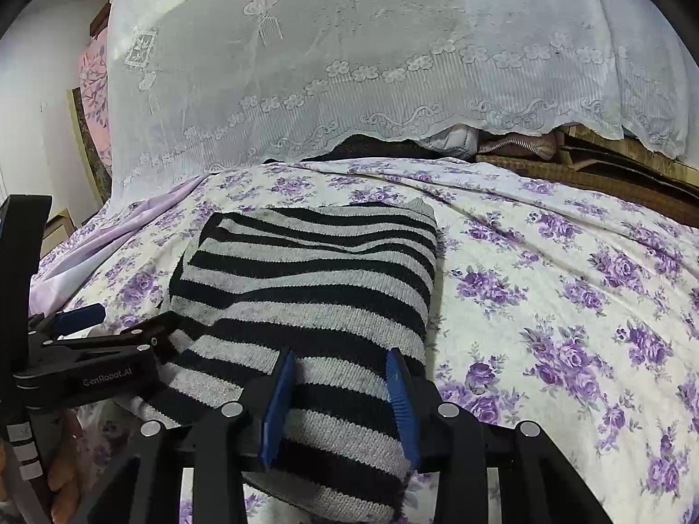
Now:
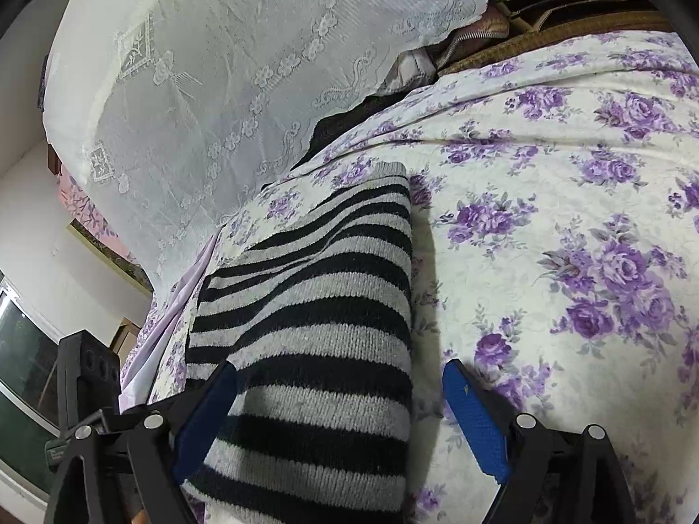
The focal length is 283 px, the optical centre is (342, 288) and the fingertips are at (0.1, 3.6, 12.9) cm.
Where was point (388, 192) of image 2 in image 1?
[426, 229]
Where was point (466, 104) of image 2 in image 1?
[498, 198]
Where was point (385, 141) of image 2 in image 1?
[417, 187]
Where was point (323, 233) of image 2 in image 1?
[357, 233]
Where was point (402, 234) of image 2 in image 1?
[433, 270]
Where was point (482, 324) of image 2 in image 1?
[476, 355]
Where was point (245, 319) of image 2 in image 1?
[263, 274]
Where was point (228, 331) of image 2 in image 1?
[236, 278]
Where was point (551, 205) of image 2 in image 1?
[537, 301]
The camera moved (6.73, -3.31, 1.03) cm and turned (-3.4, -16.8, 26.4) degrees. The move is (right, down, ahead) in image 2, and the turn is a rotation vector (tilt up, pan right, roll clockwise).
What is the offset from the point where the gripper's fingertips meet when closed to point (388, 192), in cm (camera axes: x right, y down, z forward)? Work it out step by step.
Same point in image 1: (426, 229)
Lens distortion: small
Corrected for the turn = (426, 229) rotated by (3.4, 16.8, -26.4) degrees = (480, 146)
Shift in x = 480 - 388 = 92 px
Pixels from centre = 480 - 342 = 138 px
Depth = (focal length × move right - pixels from centre × move ahead) / shift = (283 × 6.73 - 138 × 1.03) / 92 = (1904.59 - 142.14) / 92 = 1762.45 / 92 = 19.2 cm
Right of the camera ≈ 3.2 cm
Down from the camera ≈ -6.8 cm
Offset = (right, down, depth) - fingertips = (3.2, -6.8, 19.2) - (0.1, 3.6, 12.9) = (3.1, -10.4, 6.3) cm
Between the fingers? no
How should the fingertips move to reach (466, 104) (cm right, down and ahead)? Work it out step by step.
Same point in image 1: (498, 198)
Lens distortion: too large to triangulate
Depth ≈ 21.1 cm
Right of the camera ≈ 12.0 cm
Down from the camera ≈ -17.7 cm
Offset = (right, down, depth) - fingertips = (12.0, -17.7, 21.1) - (0.1, 3.6, 12.9) = (11.9, -21.3, 8.2) cm
Between the fingers? no
